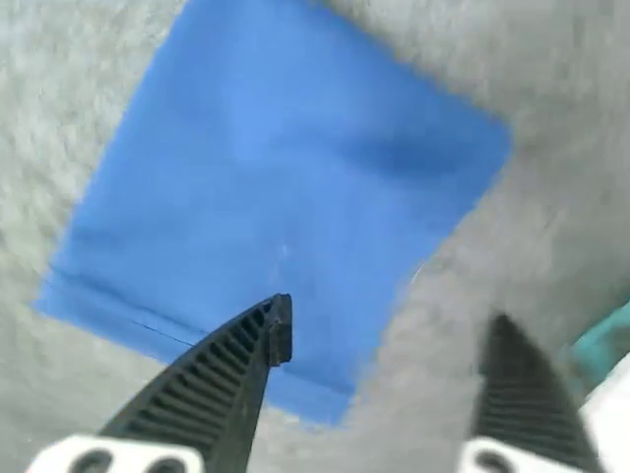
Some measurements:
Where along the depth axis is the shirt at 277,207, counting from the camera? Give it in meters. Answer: approx. 0.218 meters
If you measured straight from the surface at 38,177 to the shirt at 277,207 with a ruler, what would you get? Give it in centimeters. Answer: approx. 11.8 centimeters
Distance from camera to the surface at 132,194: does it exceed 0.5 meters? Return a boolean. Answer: false
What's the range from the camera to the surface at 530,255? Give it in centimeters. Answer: approx. 21.8 centimeters
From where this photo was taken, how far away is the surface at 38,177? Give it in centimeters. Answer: approx. 21.8 centimeters
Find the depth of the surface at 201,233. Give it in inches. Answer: approx. 8.7 inches
